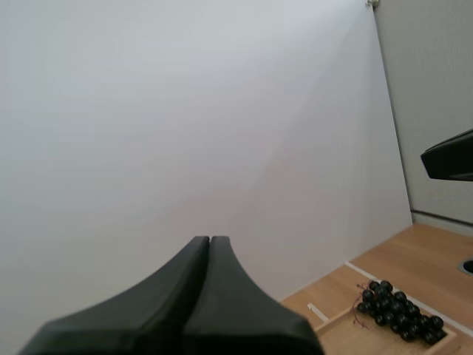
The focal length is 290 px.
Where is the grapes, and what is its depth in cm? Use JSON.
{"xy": [395, 306], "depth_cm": 50.8}
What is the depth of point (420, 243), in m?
0.68
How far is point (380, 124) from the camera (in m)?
0.78
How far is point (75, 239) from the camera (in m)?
0.52
